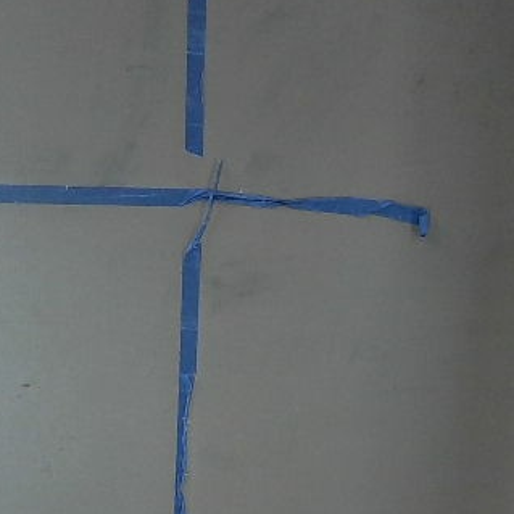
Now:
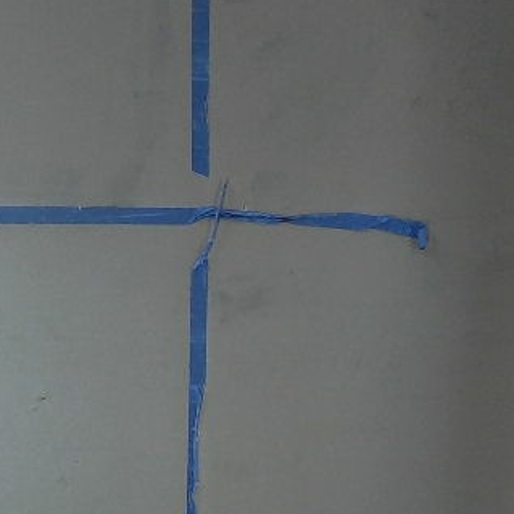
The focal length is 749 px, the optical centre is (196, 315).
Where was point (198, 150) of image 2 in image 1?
[193, 129]
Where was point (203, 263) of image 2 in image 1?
[196, 247]
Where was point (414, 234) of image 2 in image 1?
[416, 220]
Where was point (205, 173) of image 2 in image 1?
[199, 152]
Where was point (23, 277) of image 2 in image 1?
[7, 259]
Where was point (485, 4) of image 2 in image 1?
out of view
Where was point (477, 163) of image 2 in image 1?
[483, 147]
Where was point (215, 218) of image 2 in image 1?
[208, 200]
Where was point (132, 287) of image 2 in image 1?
[122, 271]
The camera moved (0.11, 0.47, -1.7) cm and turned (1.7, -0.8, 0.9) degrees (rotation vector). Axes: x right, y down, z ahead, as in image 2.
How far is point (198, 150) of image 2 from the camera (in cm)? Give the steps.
Same point in image 1: (193, 129)
Lens distortion: small
With the camera's turn undone = (193, 129) rotated by (-1.7, 0.8, -0.9) degrees = (201, 152)
Parallax in x = 201 - 198 = 3 px, too small to triangulate
Estimated depth ≈ 42.8 cm
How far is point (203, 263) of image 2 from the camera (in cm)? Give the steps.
Same point in image 1: (196, 247)
Lens distortion: small
With the camera's turn undone = (196, 247) rotated by (-1.7, 0.8, -0.9) degrees = (206, 269)
Parallax in y = 269 - 263 = 6 px, too small to triangulate
Estimated depth ≈ 44.0 cm
